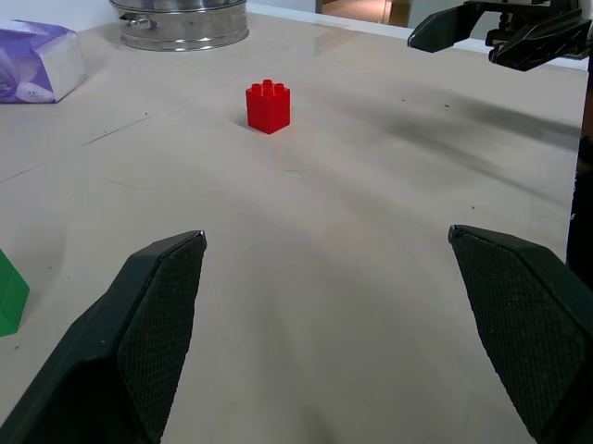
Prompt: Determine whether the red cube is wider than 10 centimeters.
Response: no

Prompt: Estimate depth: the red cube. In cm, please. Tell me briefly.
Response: 33.1 centimeters.

